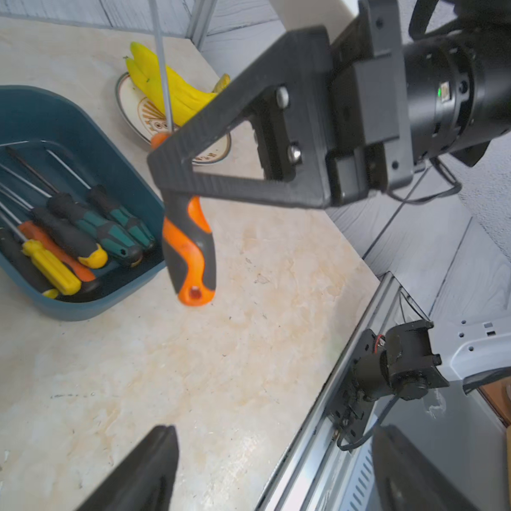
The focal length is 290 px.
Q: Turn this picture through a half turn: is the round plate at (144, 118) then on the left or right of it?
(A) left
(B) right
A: (B)
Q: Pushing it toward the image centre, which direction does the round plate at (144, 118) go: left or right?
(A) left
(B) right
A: (B)
